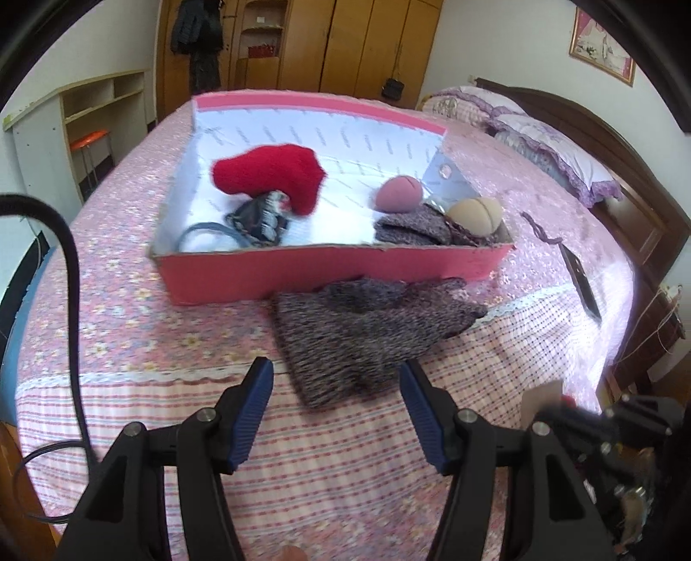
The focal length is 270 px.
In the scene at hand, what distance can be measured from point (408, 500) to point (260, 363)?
0.11m

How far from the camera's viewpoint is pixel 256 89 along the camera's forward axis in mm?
2063

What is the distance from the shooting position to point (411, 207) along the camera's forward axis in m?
0.24

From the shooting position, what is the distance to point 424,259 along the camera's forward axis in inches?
6.68

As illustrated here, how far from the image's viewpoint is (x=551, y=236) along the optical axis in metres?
0.36

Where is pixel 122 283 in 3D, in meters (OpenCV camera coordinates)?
(-0.155, -0.009, 0.149)

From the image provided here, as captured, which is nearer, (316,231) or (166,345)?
(166,345)

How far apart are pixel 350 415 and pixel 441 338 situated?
2.78 inches

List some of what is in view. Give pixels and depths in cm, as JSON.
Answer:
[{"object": "pink box", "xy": [328, 272], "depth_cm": 15.9}, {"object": "bed", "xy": [130, 328], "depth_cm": 13.6}, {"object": "grey knit glove", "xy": [367, 328], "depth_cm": 14.8}, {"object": "red plush", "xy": [268, 173], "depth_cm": 15.6}]

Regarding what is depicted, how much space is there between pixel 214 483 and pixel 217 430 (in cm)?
2.3

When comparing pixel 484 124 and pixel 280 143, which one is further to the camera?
pixel 484 124

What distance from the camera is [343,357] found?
0.14 metres

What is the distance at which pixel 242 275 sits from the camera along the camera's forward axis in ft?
0.48

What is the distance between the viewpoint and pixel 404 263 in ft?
0.55

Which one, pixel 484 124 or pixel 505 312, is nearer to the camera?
pixel 505 312

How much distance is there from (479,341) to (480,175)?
1.497 feet

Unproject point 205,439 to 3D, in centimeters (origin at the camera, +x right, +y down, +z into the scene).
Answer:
(-3.8, 4.1, 6.2)

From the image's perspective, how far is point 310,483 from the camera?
11.2cm
